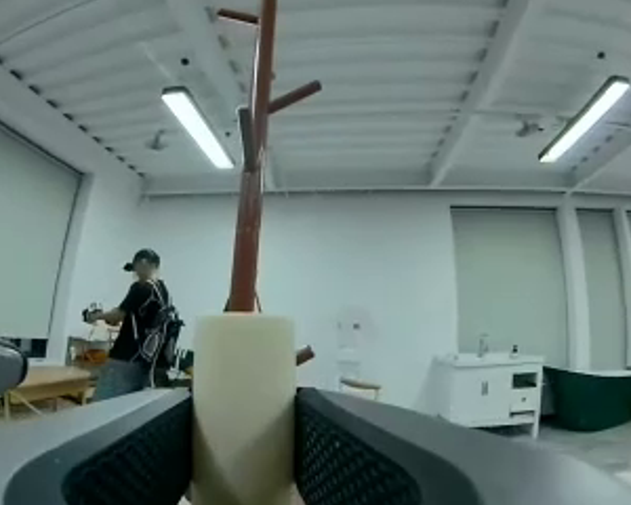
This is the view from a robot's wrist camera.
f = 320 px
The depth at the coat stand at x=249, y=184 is 0.41 meters.
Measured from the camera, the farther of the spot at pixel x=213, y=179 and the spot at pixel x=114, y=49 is the spot at pixel x=213, y=179.
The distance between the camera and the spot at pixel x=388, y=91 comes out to 2.35 meters.
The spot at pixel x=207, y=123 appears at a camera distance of 2.17 meters.
